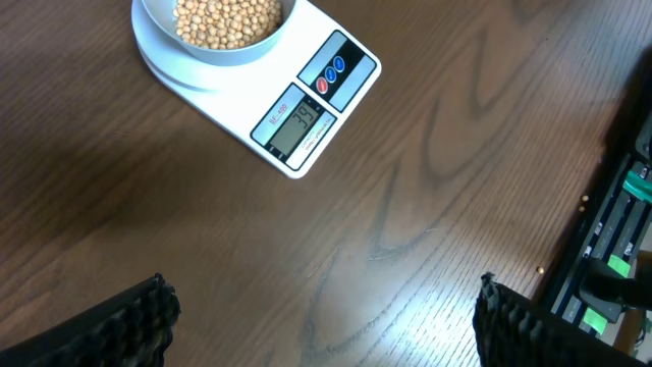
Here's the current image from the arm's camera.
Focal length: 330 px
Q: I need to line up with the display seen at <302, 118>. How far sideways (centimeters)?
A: left 2.5
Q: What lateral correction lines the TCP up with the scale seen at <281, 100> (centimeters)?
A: left 4.4
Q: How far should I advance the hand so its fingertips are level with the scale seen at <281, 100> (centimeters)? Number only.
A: 24.1
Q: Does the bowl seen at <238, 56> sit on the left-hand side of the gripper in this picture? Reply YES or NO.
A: YES
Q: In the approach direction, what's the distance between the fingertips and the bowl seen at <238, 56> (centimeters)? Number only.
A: 20.9
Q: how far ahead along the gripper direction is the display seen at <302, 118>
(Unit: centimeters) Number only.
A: 23.7
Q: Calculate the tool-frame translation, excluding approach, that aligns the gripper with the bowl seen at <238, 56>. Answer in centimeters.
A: left 7.1 / up 4.7
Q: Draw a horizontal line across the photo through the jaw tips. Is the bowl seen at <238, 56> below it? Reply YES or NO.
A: NO
